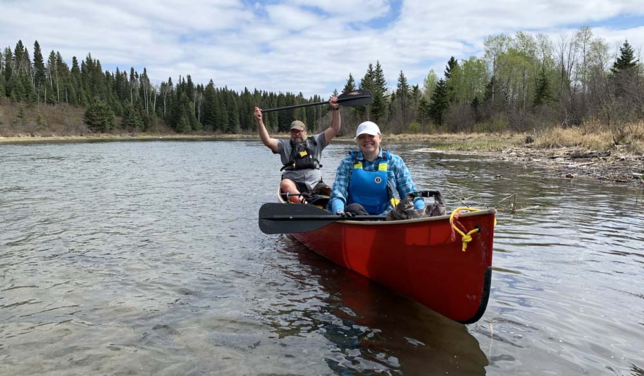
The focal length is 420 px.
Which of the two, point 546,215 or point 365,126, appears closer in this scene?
point 365,126

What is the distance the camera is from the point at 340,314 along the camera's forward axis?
163 inches

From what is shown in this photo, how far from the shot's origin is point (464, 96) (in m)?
56.2

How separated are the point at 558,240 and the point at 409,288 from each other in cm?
346

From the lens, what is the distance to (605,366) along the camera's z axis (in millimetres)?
3078

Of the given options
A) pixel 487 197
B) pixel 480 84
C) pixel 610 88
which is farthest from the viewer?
pixel 480 84

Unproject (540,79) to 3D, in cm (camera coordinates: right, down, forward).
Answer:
(2436, -1205, 4641)

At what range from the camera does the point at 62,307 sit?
4.23m

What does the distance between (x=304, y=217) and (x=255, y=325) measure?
4.83 ft

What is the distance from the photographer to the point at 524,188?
11.1m

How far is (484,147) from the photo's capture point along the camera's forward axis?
26609 mm

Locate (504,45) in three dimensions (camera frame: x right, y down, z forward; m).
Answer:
(22.82, -17.79, 52.06)

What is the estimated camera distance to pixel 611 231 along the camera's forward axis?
6.61 metres

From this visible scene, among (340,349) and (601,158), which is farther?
(601,158)

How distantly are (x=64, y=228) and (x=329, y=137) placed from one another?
16.5ft

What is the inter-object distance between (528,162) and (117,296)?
16.5m

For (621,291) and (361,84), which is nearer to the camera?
(621,291)

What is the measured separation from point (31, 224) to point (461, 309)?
7.74 m

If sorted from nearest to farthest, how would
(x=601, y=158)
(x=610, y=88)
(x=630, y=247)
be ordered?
1. (x=630, y=247)
2. (x=601, y=158)
3. (x=610, y=88)

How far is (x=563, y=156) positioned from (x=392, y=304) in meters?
15.3

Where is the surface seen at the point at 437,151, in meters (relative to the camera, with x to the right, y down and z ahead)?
(7.68, -2.40, 27.69)

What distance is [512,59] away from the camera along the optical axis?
159 ft

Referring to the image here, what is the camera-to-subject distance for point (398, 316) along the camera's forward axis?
405 cm
